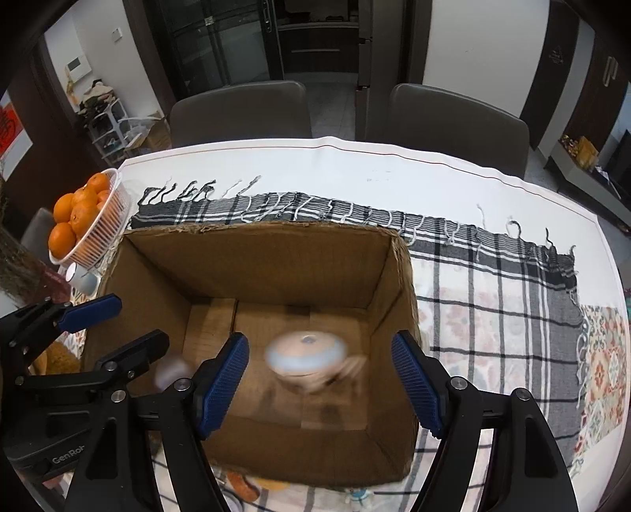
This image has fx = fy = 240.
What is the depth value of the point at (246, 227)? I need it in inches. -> approx. 6.1 inches
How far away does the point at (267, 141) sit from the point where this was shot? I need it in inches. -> approx. 17.7 inches
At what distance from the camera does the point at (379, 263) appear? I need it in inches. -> approx. 7.0 inches
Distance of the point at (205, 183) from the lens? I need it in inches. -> approx. 15.8 inches
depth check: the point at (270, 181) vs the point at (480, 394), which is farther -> the point at (270, 181)
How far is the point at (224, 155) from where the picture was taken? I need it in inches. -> approx. 17.3 inches
